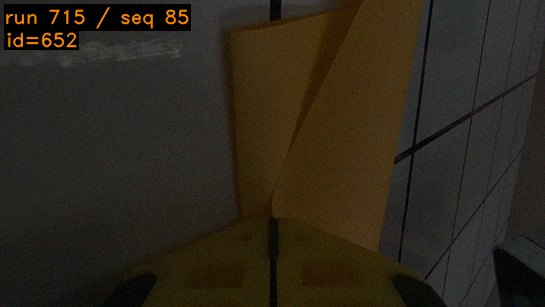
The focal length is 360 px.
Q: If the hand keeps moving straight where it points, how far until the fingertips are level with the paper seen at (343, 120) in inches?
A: 0.7
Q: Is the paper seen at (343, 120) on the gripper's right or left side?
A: right
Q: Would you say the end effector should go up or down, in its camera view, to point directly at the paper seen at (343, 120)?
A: up
